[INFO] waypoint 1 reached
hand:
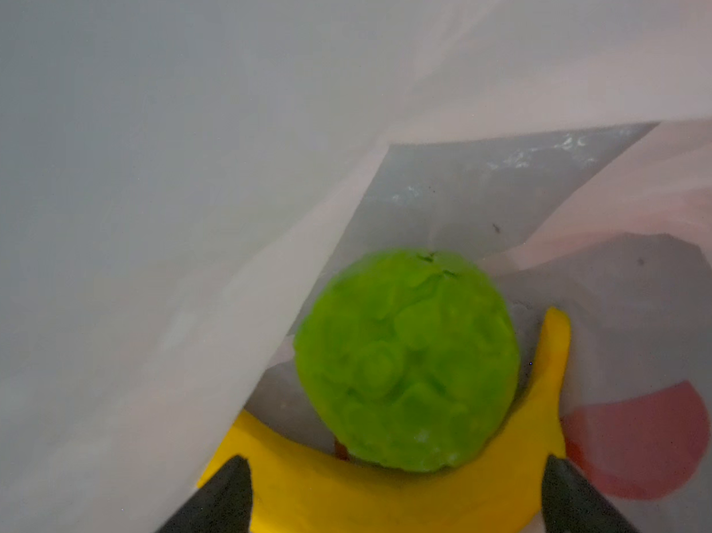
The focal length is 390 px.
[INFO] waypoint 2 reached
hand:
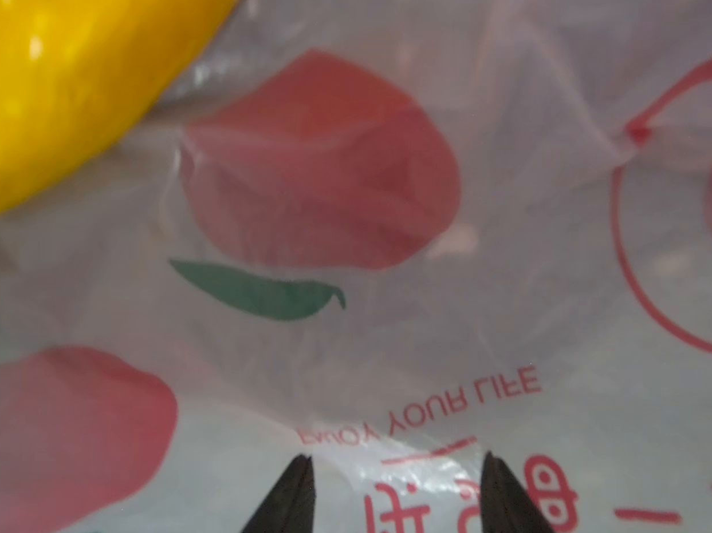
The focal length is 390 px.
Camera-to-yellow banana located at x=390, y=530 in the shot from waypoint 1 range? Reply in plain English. Approximately 0.139 metres.
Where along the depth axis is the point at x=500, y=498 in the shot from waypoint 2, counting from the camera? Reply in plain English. Close to 0.075 metres.
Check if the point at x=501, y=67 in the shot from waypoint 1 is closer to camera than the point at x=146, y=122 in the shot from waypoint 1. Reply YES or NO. YES
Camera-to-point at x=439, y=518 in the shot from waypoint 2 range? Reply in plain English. Roughly 0.134 metres from the viewpoint.
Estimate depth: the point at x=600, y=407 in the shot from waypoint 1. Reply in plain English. I'd say 0.135 metres.
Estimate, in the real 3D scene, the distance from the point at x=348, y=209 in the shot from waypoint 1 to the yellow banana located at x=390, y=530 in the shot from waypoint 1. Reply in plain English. My estimate is 0.123 metres.
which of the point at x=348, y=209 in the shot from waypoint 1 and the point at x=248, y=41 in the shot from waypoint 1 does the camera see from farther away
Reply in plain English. The point at x=248, y=41 in the shot from waypoint 1 is the more distant one.
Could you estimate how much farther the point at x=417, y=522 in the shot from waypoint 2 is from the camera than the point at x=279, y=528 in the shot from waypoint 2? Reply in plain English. The gap is 0.063 metres.
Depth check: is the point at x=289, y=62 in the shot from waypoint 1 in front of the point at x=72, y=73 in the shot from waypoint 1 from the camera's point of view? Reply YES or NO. YES
